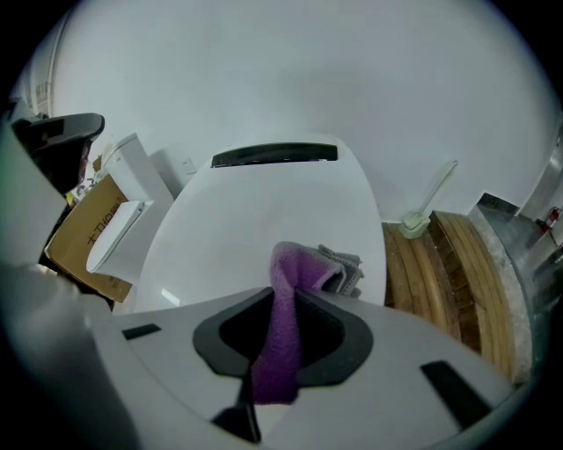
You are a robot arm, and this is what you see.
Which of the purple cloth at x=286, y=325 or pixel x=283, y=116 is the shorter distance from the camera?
The purple cloth at x=286, y=325

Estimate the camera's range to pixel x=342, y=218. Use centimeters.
About 16.3cm

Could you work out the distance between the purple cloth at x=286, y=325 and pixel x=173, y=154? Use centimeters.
About 83.2cm

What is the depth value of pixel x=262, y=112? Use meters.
About 0.365m

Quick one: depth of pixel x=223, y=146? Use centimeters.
About 47.5cm

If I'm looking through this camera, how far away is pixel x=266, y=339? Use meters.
About 0.082m

